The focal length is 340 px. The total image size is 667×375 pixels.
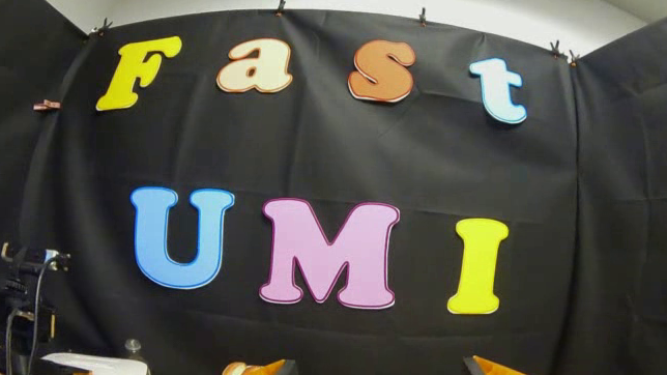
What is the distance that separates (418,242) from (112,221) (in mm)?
953

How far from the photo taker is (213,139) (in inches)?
36.80

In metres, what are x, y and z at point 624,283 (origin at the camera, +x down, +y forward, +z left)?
(0.289, 0.618, -0.799)

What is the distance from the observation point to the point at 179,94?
967mm

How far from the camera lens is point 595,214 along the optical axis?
78.6 cm

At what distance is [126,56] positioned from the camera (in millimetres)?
1005

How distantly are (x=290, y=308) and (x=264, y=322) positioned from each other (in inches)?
3.60

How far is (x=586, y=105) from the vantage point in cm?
87.8

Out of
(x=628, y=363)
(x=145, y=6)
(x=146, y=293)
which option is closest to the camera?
(x=628, y=363)

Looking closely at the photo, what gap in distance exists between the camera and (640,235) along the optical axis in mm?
604

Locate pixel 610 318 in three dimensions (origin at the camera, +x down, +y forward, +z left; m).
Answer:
(0.413, 0.622, -0.776)

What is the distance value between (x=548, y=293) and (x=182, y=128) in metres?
1.25

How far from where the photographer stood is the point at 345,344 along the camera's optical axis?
2.615 ft

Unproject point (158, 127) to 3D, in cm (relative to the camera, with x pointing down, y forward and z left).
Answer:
(-22.3, 94.6, 56.4)

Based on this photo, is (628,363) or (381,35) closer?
(628,363)

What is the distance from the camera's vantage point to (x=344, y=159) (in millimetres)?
895

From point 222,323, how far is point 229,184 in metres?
0.44

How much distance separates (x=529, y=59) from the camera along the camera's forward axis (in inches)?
38.69

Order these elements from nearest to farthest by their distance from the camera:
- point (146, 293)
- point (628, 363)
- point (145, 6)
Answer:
1. point (628, 363)
2. point (146, 293)
3. point (145, 6)

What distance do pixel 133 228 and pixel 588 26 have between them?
7.216ft

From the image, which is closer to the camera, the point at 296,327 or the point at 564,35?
the point at 296,327

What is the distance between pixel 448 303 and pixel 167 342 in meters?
0.85

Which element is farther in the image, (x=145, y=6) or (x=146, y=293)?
(x=145, y=6)
